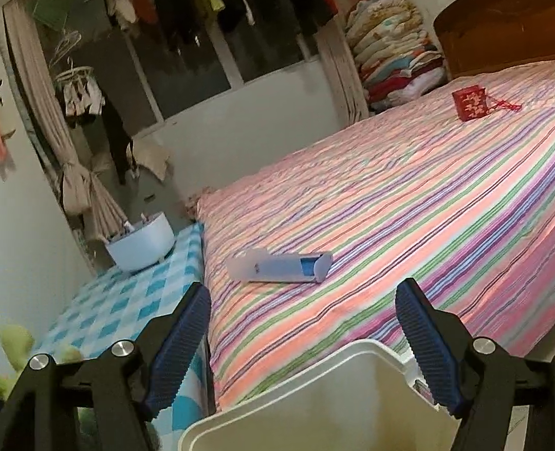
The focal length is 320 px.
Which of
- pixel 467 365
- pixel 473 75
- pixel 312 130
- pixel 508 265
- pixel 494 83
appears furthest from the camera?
pixel 312 130

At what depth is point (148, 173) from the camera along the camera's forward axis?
2109 mm

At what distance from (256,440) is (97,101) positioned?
2087 mm

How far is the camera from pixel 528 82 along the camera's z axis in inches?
36.52

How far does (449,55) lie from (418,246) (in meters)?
2.374

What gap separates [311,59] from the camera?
280.4cm

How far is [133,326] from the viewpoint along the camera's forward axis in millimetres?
556

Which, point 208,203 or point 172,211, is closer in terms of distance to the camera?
point 208,203

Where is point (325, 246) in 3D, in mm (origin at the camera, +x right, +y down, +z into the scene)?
(77, 34, 507)

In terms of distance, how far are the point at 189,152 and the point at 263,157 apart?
68.8cm

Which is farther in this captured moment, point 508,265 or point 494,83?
point 494,83

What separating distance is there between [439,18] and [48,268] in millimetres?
3043

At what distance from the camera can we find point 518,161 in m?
0.453

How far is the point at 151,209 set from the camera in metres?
2.192

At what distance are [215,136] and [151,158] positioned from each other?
0.792m

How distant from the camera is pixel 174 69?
2.559 m

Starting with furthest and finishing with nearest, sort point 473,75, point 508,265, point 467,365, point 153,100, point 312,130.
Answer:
point 312,130 > point 153,100 > point 473,75 > point 508,265 > point 467,365

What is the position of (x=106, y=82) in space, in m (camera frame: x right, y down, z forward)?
(-1.597, -1.264, 2.379)

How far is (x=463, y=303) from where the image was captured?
38.2cm

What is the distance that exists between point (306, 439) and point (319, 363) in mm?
99

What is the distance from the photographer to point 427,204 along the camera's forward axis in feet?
1.570

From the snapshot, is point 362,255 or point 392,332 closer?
point 392,332

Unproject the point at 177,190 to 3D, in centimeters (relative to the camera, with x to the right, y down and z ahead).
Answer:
(-90.0, -30.7, 274.2)
